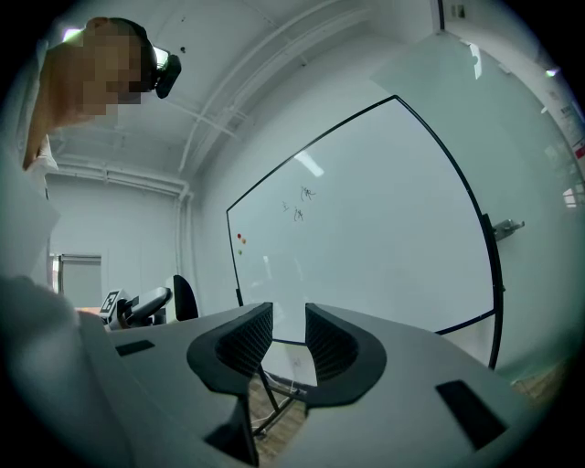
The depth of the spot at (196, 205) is 2256 millimetres.
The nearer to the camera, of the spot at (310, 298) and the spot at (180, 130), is the spot at (310, 298).
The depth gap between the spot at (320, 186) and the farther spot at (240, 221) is 307 millimetres.
